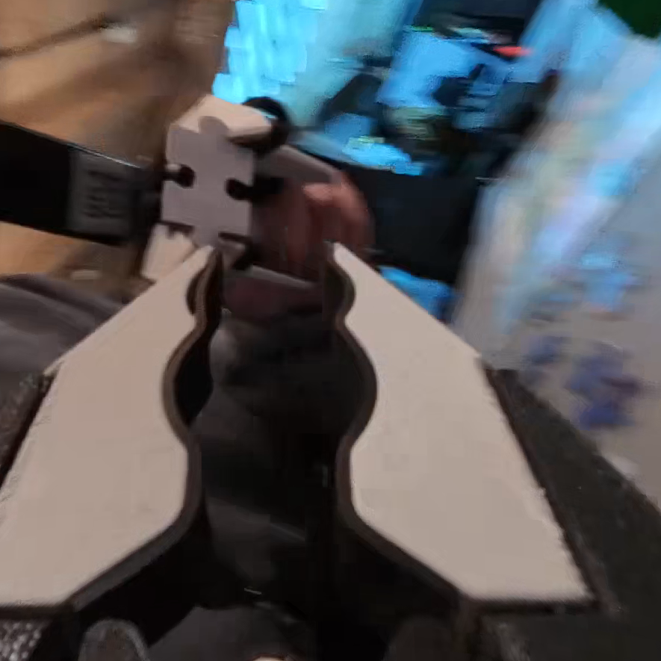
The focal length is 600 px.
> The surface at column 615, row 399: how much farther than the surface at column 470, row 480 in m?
0.185 m
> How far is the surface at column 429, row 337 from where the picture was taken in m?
0.103 m
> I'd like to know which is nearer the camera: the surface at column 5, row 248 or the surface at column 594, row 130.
the surface at column 594, row 130
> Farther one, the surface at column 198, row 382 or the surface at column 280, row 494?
the surface at column 280, row 494
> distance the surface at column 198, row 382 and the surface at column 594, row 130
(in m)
0.512 m
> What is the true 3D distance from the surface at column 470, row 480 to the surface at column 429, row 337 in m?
0.030 m
